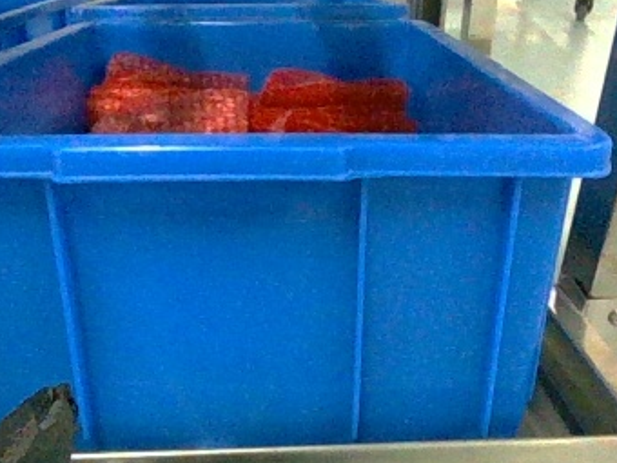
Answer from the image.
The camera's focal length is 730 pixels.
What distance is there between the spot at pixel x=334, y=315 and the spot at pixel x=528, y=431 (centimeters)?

Approx. 17 centimeters.

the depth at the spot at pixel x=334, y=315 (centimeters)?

Approx. 34 centimeters.

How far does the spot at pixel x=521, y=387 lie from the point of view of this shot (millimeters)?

Approx. 368 millimeters.

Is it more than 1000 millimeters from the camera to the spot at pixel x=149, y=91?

Nope.

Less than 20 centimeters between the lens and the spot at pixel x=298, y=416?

Nope.

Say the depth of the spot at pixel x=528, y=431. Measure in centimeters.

Approx. 43 centimeters.

